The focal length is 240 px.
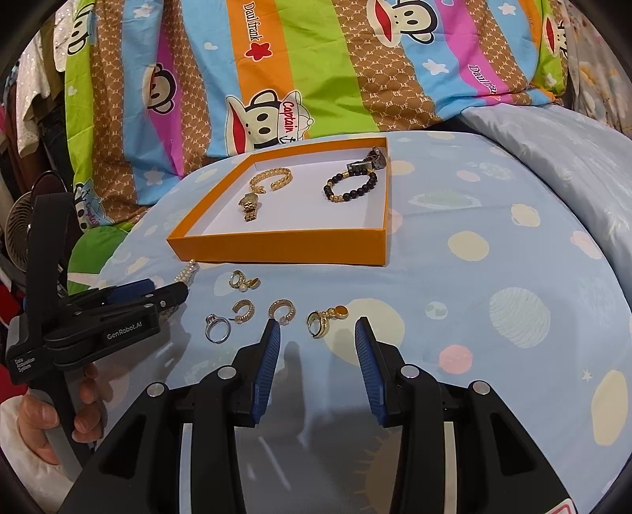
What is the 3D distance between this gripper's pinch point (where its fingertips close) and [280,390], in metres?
0.04

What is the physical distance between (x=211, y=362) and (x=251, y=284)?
0.224 feet

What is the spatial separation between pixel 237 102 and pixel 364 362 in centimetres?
59.5

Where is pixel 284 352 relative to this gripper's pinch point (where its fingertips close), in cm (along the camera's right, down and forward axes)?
(-2.1, 1.5, 1.2)

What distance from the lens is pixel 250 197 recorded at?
0.885 feet

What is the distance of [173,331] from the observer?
171 millimetres

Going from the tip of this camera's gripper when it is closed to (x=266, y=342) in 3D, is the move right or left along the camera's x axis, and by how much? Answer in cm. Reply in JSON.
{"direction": "left", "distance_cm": 2.2}

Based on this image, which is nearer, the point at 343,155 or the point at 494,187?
the point at 494,187

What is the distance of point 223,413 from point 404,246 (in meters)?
0.16

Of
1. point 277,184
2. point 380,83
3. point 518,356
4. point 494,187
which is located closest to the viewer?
point 518,356

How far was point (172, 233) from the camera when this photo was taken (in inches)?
8.60

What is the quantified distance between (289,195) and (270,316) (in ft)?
0.54

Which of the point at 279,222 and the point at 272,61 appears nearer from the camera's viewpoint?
the point at 279,222

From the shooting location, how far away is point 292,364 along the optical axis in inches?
5.26

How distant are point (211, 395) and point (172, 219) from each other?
0.35m

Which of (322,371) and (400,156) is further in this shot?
(400,156)

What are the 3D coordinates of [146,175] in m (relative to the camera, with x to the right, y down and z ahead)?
(-0.494, -0.261, 0.542)

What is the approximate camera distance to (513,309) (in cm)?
11.8

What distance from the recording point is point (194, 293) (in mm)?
197

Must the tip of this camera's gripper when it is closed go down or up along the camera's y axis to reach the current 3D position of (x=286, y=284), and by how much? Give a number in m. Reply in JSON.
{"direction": "up", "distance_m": 0.023}

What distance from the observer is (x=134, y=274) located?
0.25m

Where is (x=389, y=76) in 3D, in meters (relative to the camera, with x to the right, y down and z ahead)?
(0.161, -0.427, 0.411)

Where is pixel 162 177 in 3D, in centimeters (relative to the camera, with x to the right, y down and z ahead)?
(-45.7, -26.1, 58.3)

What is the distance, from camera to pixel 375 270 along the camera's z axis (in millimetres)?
169

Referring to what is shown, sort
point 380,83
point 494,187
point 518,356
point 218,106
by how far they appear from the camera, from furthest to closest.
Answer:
point 218,106, point 380,83, point 494,187, point 518,356

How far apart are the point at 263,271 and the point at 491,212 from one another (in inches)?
8.40

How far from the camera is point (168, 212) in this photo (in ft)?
1.16
